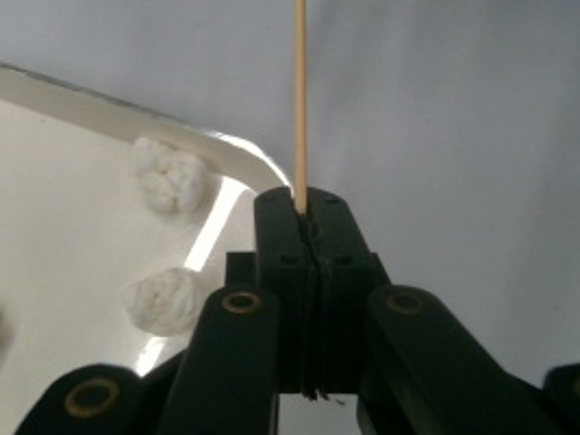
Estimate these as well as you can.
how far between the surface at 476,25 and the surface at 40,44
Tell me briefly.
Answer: roughly 154 mm
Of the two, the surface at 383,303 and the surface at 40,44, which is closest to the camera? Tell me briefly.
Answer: I'd say the surface at 383,303.
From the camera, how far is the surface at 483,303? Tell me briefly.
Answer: 147 mm or so.
